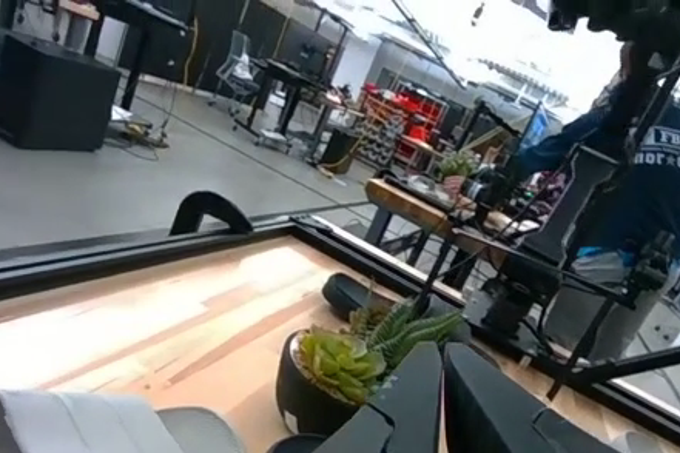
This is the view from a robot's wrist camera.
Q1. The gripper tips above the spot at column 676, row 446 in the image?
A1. Yes.

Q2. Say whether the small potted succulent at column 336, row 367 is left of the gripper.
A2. yes

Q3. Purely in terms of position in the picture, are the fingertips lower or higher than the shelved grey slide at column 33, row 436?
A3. The fingertips are higher in the picture.

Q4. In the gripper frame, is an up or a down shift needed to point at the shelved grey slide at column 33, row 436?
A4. Shift down.

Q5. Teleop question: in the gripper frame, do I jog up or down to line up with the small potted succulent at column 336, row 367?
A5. Shift down.

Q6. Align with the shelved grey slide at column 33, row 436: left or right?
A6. Left, as far as I can tell.

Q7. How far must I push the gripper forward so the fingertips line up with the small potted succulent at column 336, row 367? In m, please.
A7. That'd be 0.212 m.

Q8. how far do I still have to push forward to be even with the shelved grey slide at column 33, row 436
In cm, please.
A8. Looks like 7.3 cm.

